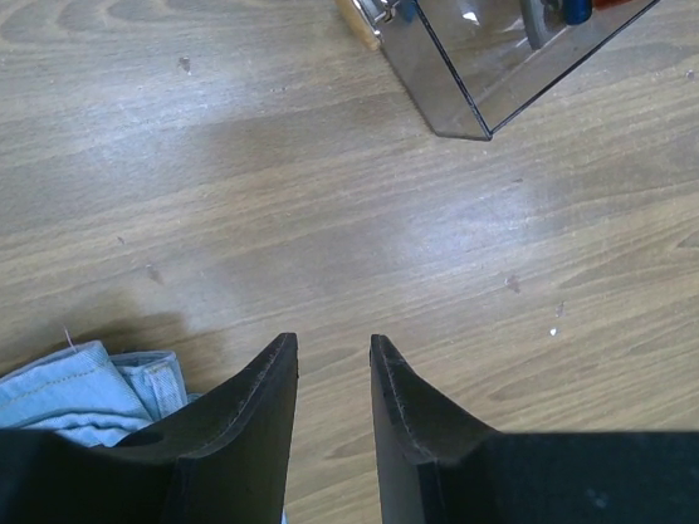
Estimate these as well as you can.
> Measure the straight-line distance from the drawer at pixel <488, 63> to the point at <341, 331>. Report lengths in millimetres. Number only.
181
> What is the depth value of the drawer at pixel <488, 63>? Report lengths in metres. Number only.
0.288
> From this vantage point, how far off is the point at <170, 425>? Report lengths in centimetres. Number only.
7.8
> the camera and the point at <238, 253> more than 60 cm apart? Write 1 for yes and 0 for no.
0
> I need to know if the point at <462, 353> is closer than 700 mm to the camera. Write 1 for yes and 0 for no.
1
